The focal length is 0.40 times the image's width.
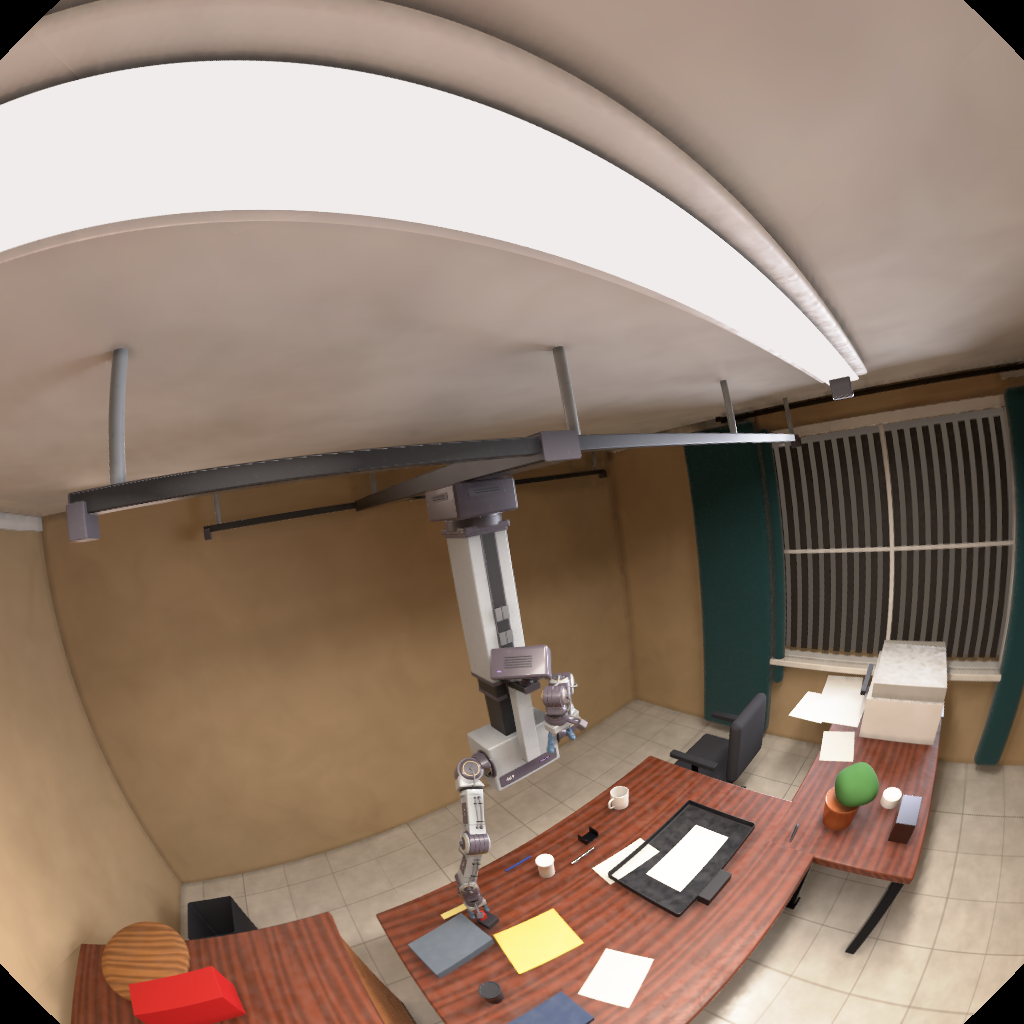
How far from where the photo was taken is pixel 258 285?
18.07 inches

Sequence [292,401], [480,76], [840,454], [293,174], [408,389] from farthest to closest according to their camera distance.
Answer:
1. [840,454]
2. [408,389]
3. [292,401]
4. [293,174]
5. [480,76]

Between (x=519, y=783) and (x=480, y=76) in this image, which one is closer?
(x=480, y=76)

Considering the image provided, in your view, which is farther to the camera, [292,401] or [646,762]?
[646,762]

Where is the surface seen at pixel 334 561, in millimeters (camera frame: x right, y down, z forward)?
(-1119, 312, 2419)

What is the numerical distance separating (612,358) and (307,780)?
299.2cm

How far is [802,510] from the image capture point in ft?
7.780

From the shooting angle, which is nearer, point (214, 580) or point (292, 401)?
point (292, 401)

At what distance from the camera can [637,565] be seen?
3.778m

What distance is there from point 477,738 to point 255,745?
1.785 metres

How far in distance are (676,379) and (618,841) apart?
6.658 feet

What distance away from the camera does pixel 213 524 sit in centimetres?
199.1

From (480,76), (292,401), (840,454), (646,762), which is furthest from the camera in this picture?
(840,454)

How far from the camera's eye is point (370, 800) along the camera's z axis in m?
2.350

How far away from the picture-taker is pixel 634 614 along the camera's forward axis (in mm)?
3881

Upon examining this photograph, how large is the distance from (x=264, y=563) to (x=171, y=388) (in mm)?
1761

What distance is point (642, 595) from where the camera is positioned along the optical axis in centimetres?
377.0

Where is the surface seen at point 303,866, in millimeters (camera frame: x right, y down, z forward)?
(-1489, 2532, 1889)

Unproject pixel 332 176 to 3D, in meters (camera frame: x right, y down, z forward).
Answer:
(-0.152, -0.283, 0.242)

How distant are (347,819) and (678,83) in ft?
11.736

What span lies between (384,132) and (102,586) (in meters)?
2.751

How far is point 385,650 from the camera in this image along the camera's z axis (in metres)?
2.561

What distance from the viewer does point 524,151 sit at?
10.15 inches
